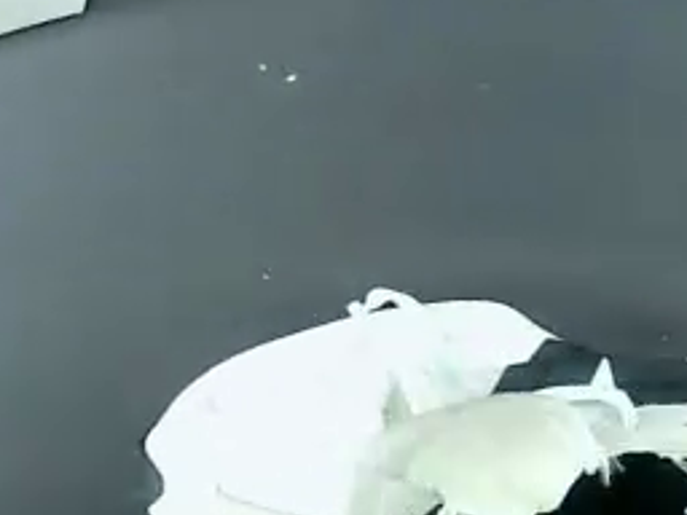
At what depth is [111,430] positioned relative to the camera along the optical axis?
0.712 ft

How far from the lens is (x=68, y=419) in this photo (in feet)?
0.719

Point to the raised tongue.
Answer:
[487,462]

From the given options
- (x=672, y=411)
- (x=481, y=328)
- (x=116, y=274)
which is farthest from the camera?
(x=116, y=274)

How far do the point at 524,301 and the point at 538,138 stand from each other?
7.2cm

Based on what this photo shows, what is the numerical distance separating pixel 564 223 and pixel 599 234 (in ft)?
0.053

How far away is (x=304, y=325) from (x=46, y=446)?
13.0 cm

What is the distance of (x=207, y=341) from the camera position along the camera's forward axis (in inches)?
8.73

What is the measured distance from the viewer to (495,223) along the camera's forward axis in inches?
8.84

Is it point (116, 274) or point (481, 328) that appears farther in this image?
point (116, 274)

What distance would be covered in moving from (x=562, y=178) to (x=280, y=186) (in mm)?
118

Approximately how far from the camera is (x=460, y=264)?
0.222m

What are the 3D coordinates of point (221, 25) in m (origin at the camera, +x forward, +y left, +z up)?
(0.251, 0.057, 0.113)

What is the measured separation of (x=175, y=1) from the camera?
0.842 ft

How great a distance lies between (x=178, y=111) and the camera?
0.243 metres

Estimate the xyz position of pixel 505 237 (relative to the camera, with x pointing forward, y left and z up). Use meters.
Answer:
(0.223, -0.065, 0.010)

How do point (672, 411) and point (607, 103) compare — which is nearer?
point (672, 411)

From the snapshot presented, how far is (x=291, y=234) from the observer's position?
0.228 metres
